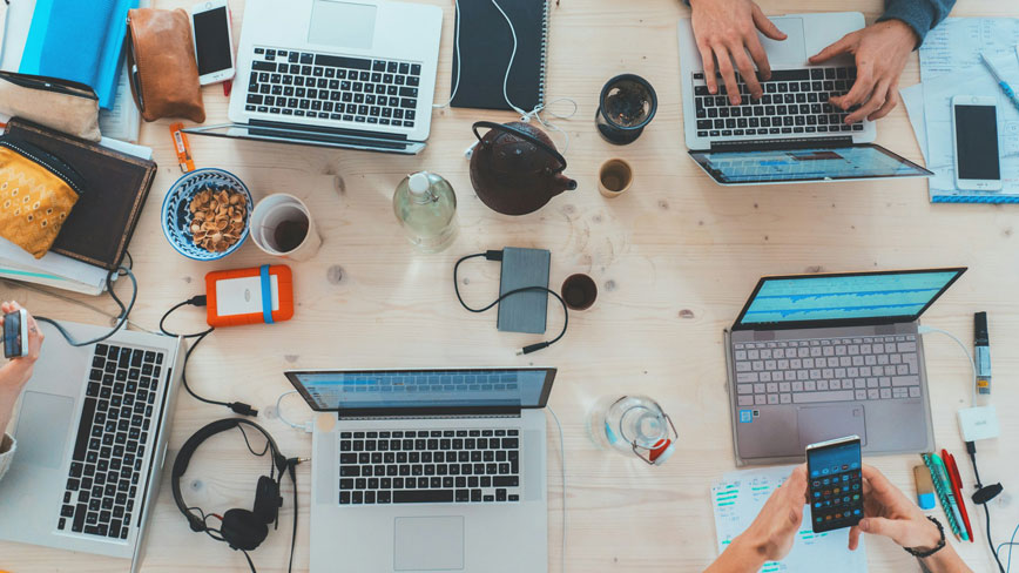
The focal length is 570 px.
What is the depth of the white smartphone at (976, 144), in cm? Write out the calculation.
Edges: (973, 96), (978, 191)
Actual size across the view: about 18.2 cm
Apparent size = sqrt((978 - 973)^2 + (191 - 96)^2) = 95 px
Depth = focal length * actual size / apparent size = 570 * 18.2 / 95 = 109.2 cm
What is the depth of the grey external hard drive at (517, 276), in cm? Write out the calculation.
Edges: (527, 248), (521, 333)
Actual size across the view: about 15.9 cm
Apparent size = sqrt((527 - 521)^2 + (333 - 248)^2) = 85 px
Depth = focal length * actual size / apparent size = 570 * 15.9 / 85 = 106.6 cm
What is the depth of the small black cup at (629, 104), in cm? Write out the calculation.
Edges: (626, 73), (626, 145)
Actual size across the view: about 13.4 cm
Apparent size = 145 - 73 = 72 px
Depth = focal length * actual size / apparent size = 570 * 13.4 / 72 = 106.1 cm
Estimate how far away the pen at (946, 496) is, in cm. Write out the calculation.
Edges: (932, 453), (961, 541)
Actual size across the view: about 16.5 cm
Apparent size = sqrt((961 - 932)^2 + (541 - 453)^2) = 93 px
Depth = focal length * actual size / apparent size = 570 * 16.5 / 93 = 101.1 cm
